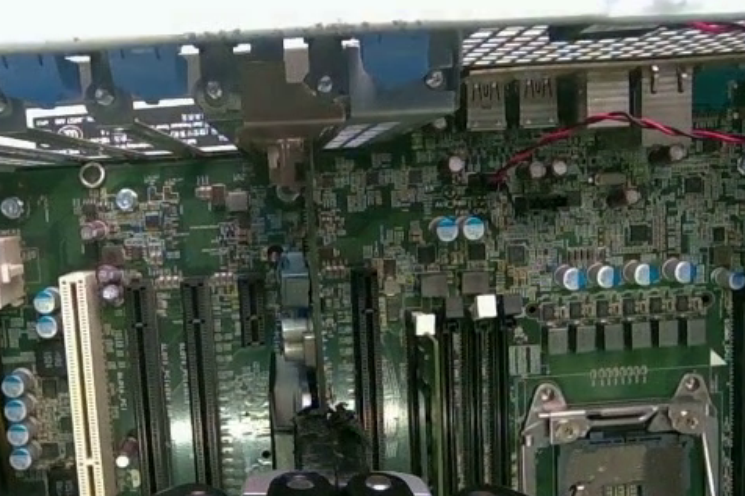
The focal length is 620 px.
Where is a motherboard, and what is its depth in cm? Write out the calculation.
Position in the image: (520, 324)
Endpoints: (2, 344), (738, 317)
Apparent span = sqrt((738 - 2)**2 + (344 - 317)**2) = 736 px
Real span ~ 27.5 cm
Depth = focal length * real span / apparent span = 620 * 27.5 / 736 = 23.2 cm
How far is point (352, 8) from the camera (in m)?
0.073
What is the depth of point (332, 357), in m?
0.227
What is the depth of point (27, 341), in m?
0.226
